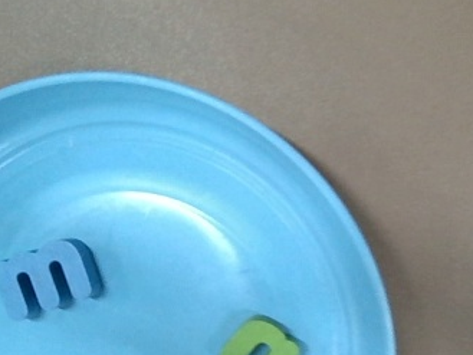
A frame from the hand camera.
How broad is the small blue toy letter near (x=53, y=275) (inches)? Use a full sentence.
From the image, the width of the small blue toy letter near (x=53, y=275) is estimated at 0.9 in.
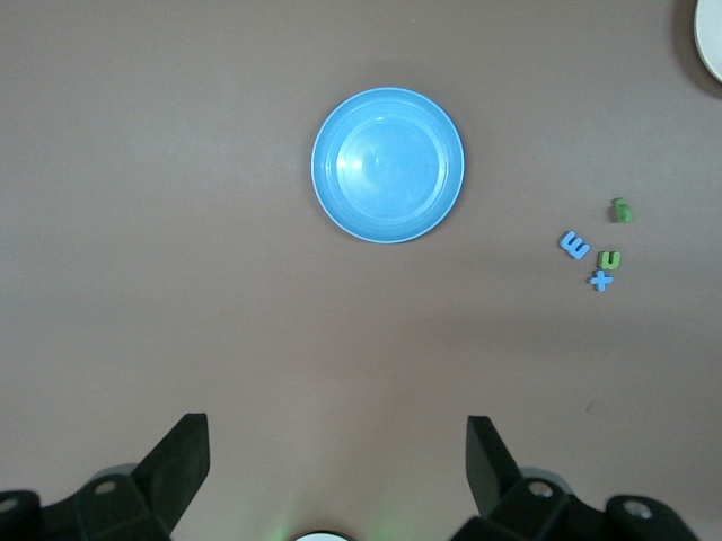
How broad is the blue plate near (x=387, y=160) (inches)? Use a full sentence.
From the image, the width of the blue plate near (x=387, y=160) is estimated at 7.8 in.
